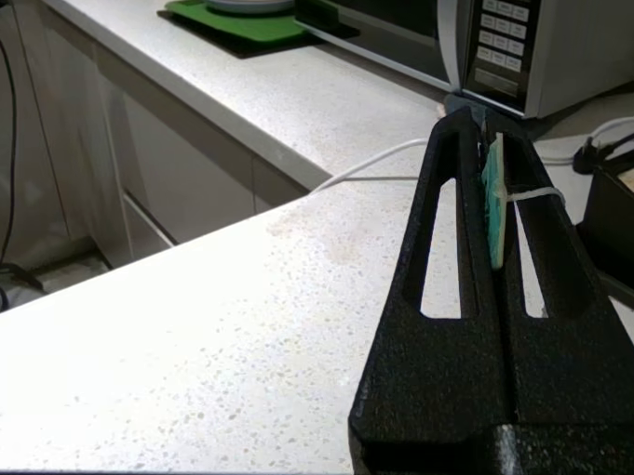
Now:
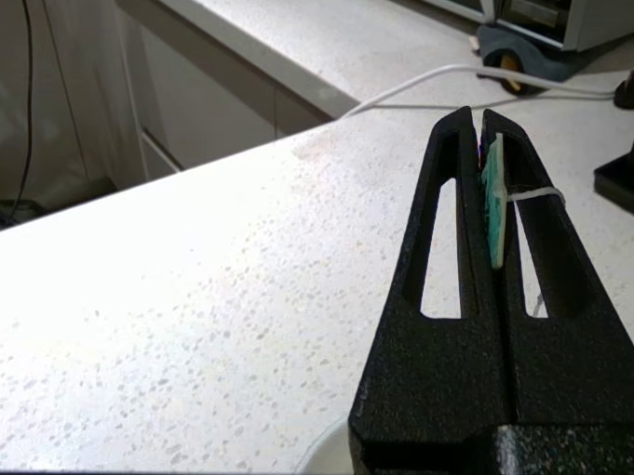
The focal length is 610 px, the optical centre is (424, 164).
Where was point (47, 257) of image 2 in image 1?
[30, 344]
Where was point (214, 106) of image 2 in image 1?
[195, 171]
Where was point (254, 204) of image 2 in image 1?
[229, 283]
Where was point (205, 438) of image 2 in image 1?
out of view
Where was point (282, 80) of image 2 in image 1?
[259, 151]
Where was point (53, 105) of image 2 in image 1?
[36, 167]
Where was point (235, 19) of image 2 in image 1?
[213, 92]
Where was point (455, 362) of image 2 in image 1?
on the gripper
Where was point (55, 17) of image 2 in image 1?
[39, 82]
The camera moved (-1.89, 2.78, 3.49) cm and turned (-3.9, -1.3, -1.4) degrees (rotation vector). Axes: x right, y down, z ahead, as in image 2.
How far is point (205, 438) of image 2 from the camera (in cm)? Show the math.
In image 1: out of view, so can't triangulate
Estimated depth ≈ 29.5 cm
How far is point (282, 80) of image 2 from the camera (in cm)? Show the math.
In image 1: (259, 151)
Lens distortion: small
Corrected for the turn = (259, 151) rotated by (3.9, 1.3, 1.4) degrees = (274, 106)
Disparity in y = 106 - 80 = 26 px
Pixels from centre = 106 - 164 = -58 px
Depth = (focal length × move down - pixels from centre × move ahead) / disparity = (610 × 2.78 - (-58) × 3.49) / 26 = (1695.8 - (-202.42)) / 26 = 1898.22 / 26 = 73.0 cm
